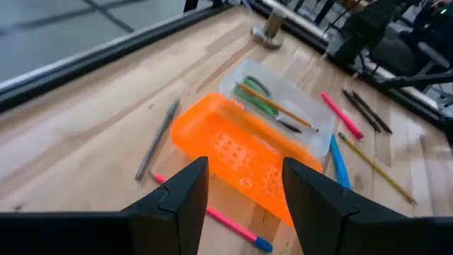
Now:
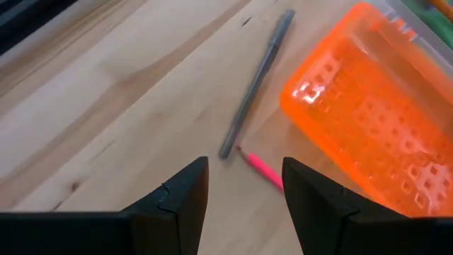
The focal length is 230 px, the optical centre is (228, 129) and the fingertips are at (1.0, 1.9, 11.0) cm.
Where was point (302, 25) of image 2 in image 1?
[185, 106]
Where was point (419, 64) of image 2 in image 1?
[251, 120]
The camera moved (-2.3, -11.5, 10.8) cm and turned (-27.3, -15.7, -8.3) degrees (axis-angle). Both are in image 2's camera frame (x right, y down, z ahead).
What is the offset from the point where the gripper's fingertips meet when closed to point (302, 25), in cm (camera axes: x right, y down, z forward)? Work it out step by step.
In image 1: (185, 106)
Lens distortion: small
Corrected for the turn = (185, 106) rotated by (27.3, 15.7, 8.3) degrees = (261, -22)
Shift in y = -22 - 25 = -47 px
Pixels from centre = -22 - 129 = -151 px
Depth = (focal length * move down - pixels from centre * move ahead) / shift = (230 * (-11.5) - (-151) * 10.8) / (-47) = (-2645 - (-1630.8)) / (-47) = -1014.2 / (-47) = 21.6 cm
Right of the camera = (x - centre x) * depth / focal length = (302 - 228) * 21.6 / 230 = 6.9 cm
Down from the camera = (y - centre y) * depth / focal length = (25 - 129) * 21.6 / 230 = -9.8 cm
From the fingertips = (right, down, depth) - fingertips = (6.9, -9.8, 21.6) - (1.0, 1.9, 11.0) = (5.9, -11.7, 10.6) cm
Would closing now pinch that exact spot? no
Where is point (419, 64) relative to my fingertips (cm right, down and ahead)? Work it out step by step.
In image 1: (251, 120)
Lens distortion: small
Corrected for the turn = (251, 120) rotated by (27.3, 15.7, 8.3) degrees = (339, 3)
Shift in x = 339 - 419 = -80 px
Pixels from centre = 339 - 228 = 111 px
Depth = (focal length * move right - pixels from centre * move ahead) / shift = (230 * (-2.3) - 111 * 10.8) / (-80) = (-529 - 1198.8) / (-80) = -1727.8 / (-80) = 21.6 cm
Right of the camera: about 18.2 cm
Down from the camera: about -6.2 cm
From the fingertips = (right, down, depth) - fingertips = (18.2, -6.2, 21.6) - (1.0, 1.9, 11.0) = (17.2, -8.1, 10.6) cm
Would closing now pinch that exact spot? no
